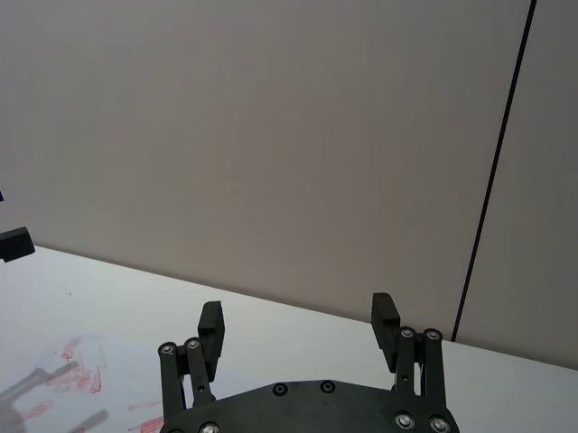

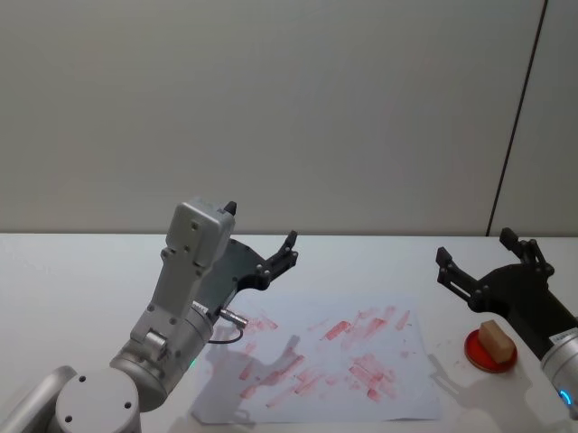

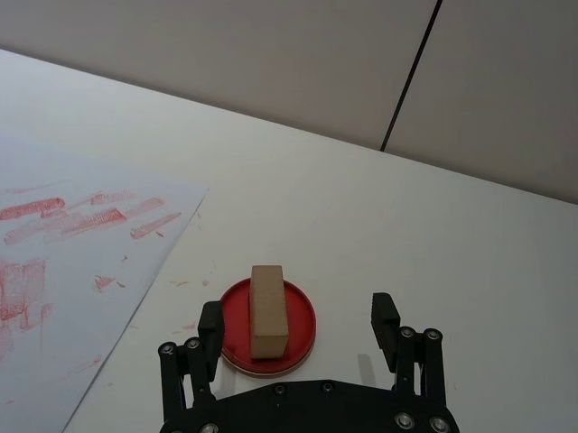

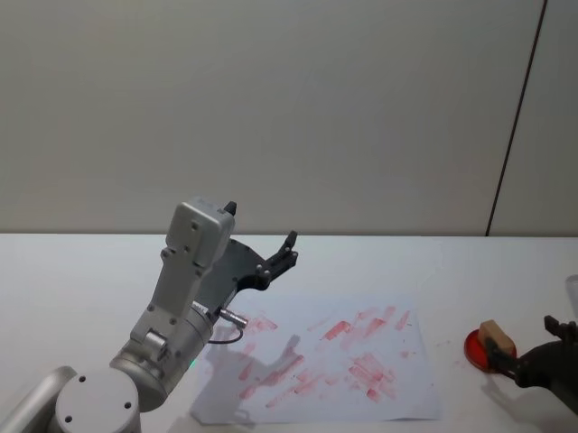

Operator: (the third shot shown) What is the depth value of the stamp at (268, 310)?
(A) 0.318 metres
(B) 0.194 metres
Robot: (B) 0.194 metres
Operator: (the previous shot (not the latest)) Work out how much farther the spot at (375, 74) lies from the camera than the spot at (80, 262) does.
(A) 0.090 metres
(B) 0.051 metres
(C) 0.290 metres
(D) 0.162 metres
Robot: (A) 0.090 metres
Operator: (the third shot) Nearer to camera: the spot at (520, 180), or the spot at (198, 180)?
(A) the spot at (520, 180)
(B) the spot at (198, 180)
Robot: (B) the spot at (198, 180)
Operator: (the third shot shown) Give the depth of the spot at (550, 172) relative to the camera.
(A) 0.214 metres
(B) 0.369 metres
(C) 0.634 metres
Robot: (B) 0.369 metres
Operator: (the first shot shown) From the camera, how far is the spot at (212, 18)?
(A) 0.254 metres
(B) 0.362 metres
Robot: (B) 0.362 metres
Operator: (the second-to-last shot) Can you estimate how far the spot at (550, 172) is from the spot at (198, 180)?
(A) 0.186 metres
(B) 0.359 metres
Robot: (B) 0.359 metres
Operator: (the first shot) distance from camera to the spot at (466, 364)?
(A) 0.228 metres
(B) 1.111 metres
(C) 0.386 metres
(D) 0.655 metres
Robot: (C) 0.386 metres
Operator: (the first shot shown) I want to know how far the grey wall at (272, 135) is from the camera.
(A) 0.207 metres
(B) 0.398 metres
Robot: (B) 0.398 metres
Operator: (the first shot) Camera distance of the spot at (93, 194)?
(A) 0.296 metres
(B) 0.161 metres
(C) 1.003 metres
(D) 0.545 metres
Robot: (D) 0.545 metres
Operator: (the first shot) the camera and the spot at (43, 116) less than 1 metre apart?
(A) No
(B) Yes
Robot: (B) Yes
